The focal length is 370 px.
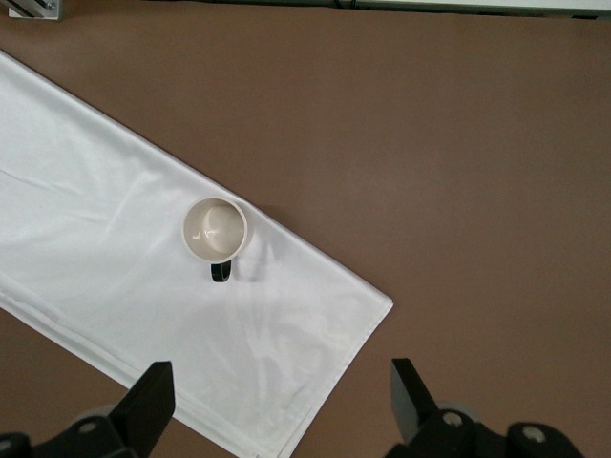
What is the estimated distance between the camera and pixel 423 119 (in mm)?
592

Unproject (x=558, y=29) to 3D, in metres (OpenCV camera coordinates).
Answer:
(0.402, -0.323, 0.587)

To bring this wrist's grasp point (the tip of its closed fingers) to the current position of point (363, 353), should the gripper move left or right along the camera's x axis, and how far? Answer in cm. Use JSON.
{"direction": "right", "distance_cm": 10.1}

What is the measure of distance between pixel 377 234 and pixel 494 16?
39.8 cm

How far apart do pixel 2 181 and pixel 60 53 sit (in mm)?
229

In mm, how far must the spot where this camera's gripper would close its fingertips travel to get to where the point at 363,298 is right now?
443

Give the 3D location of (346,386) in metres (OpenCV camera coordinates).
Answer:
(0.063, 0.255, 0.600)

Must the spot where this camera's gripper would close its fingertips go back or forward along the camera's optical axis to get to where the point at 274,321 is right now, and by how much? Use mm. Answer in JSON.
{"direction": "forward", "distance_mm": 433}

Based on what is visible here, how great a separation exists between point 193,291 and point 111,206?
19.2 cm

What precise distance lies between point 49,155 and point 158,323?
0.33 meters

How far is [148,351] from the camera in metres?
0.60

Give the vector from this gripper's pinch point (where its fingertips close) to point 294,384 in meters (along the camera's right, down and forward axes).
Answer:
(-0.011, 0.190, 0.435)

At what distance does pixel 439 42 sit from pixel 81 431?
2.184ft

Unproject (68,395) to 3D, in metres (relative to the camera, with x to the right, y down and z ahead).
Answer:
(-0.395, 0.272, 0.603)

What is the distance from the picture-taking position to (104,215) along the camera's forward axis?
1.960ft

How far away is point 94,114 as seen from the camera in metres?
0.59

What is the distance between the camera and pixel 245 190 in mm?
597

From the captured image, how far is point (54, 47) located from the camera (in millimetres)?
596

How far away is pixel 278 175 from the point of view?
1.954ft

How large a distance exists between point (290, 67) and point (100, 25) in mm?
317

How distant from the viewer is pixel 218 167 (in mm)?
596

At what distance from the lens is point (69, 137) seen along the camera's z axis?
0.59 m
